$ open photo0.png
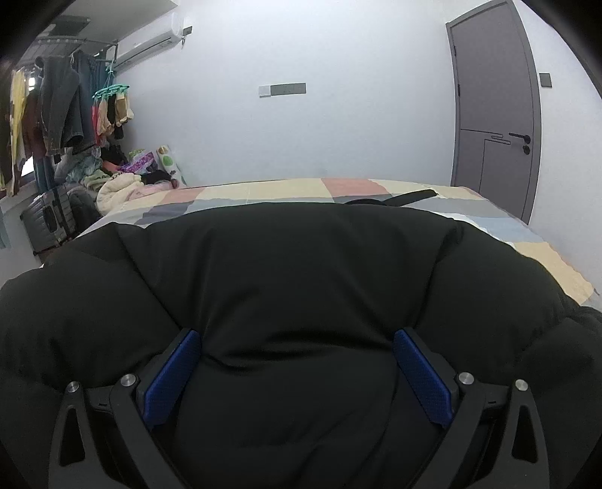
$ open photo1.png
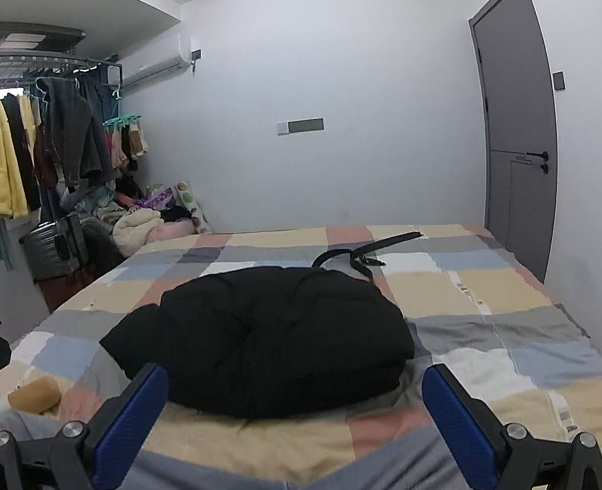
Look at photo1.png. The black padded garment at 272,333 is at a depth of 45.6 cm.
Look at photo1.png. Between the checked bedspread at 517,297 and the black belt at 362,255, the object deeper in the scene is the black belt.
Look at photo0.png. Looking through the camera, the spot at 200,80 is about 125.8 cm away.
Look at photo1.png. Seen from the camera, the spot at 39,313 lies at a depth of 182.1 cm.
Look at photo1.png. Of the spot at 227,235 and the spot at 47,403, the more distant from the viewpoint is the spot at 227,235.
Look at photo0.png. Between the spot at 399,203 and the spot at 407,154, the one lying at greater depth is the spot at 407,154.
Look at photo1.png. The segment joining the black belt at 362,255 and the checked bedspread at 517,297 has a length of 53.5 cm.
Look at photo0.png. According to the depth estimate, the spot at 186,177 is 170.6 cm from the camera.
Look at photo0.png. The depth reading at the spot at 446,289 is 10.7 cm.
